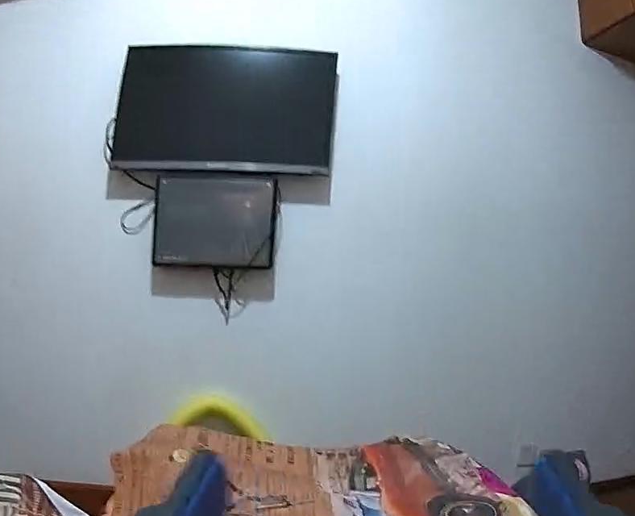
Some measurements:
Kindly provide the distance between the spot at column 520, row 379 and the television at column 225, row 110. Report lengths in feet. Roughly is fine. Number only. 5
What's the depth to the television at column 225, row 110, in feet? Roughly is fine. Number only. 5
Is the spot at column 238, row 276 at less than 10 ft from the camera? yes
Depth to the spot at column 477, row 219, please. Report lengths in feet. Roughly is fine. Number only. 6
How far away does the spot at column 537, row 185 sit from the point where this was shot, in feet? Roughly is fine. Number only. 6
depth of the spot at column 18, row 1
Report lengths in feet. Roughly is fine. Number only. 5
